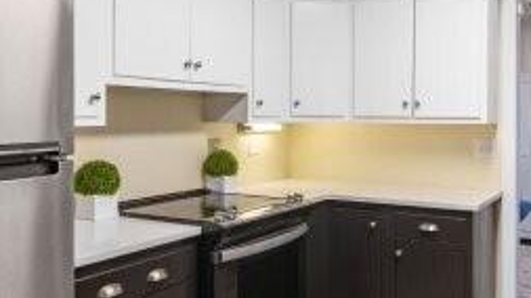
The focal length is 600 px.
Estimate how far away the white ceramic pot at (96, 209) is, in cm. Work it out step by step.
Opposite edges: (74, 207), (118, 208)
Physical size ≈ 18.8 cm
Size in the image = √((118 - 74)² + (208 - 207)²) = 44 px
Depth = focal length · physical size / size in the image = 600 · 18.8 / 44 = 256.4 cm
